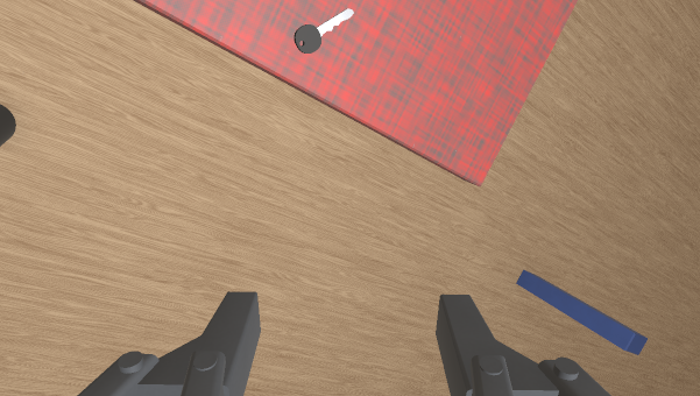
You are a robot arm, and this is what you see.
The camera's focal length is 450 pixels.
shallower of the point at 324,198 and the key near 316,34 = the key near 316,34
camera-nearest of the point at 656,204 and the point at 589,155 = the point at 589,155
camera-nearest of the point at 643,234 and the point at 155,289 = the point at 155,289
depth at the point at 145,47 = 1.00 m
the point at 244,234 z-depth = 1.24 m
